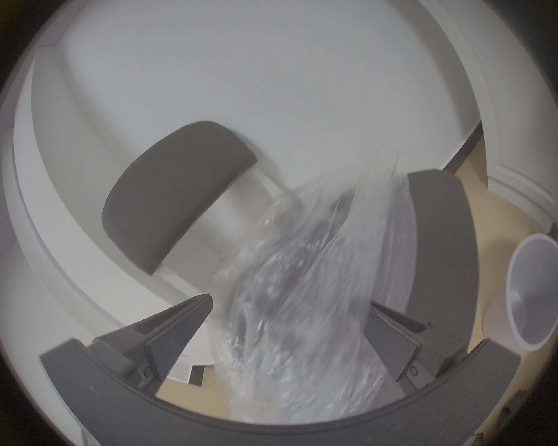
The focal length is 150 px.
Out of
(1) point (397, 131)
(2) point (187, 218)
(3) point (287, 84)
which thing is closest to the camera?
(2) point (187, 218)

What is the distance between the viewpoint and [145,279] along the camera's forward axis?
0.275 meters

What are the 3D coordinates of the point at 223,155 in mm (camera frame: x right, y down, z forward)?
(-131, -162, 328)

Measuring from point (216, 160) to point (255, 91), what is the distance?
23.2 centimetres

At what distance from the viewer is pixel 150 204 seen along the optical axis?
242 mm

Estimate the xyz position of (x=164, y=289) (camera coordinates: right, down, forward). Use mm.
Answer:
(-288, 168, 301)

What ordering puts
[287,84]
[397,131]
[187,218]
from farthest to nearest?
[397,131] → [287,84] → [187,218]

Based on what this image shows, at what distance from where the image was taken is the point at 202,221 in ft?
1.629

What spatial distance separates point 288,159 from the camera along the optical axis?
428 mm

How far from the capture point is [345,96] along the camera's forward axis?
34.1 cm

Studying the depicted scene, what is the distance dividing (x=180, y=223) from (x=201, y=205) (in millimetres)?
59

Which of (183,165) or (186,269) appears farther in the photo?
(186,269)

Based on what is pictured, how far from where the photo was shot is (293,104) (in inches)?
13.93

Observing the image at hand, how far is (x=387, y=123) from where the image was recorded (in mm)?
375

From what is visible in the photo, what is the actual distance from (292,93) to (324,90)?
0.313ft

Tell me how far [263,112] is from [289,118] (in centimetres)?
7.4

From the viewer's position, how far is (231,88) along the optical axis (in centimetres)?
31.8

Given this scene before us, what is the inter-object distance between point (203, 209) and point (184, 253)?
6.82 inches

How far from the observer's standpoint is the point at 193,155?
0.294m

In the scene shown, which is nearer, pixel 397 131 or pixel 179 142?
pixel 179 142

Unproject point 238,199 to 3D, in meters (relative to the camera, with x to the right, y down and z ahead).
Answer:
(-0.130, -0.076, 0.469)

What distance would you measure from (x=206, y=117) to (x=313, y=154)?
33.4 cm

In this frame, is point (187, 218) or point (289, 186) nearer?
point (187, 218)
